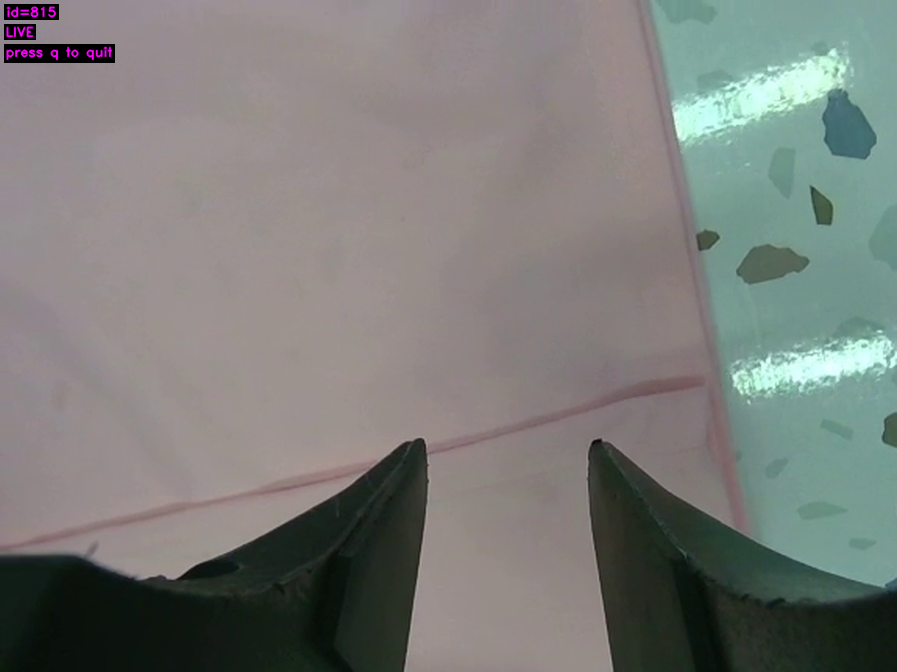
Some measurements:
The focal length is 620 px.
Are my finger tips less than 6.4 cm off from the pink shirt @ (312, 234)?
no
